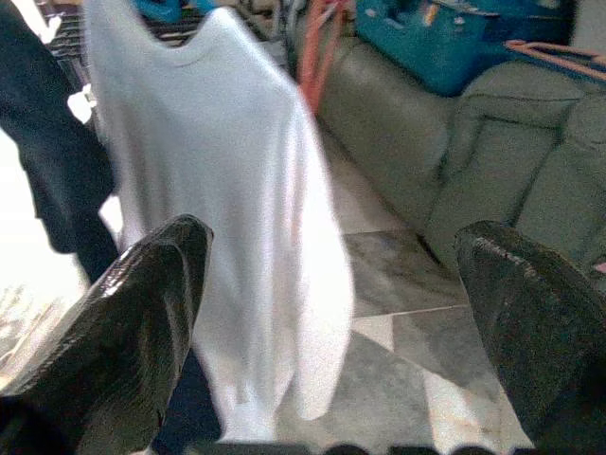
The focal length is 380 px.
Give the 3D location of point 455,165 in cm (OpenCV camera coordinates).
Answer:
(33.3, -12.7, 82.8)

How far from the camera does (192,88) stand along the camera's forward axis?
31.4 centimetres

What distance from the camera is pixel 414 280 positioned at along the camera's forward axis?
0.973 metres

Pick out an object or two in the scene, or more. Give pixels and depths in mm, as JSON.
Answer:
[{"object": "blue bag", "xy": [446, 43], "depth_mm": 805}]

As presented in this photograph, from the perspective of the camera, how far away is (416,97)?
0.892 meters

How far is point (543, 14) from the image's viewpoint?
2.539 ft

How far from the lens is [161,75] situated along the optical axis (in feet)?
1.081

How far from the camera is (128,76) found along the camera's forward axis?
358 millimetres

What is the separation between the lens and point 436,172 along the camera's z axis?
34.05 inches

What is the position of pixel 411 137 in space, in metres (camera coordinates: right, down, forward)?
(0.254, -0.201, 0.891)

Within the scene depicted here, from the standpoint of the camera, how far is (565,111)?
0.596 metres

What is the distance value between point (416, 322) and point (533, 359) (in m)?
0.868

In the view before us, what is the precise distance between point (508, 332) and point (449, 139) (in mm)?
814

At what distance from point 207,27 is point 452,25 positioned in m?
0.692

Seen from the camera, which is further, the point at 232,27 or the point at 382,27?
the point at 382,27

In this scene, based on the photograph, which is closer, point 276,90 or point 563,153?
point 276,90

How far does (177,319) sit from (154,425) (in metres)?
0.020

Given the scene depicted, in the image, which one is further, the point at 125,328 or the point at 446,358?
the point at 446,358
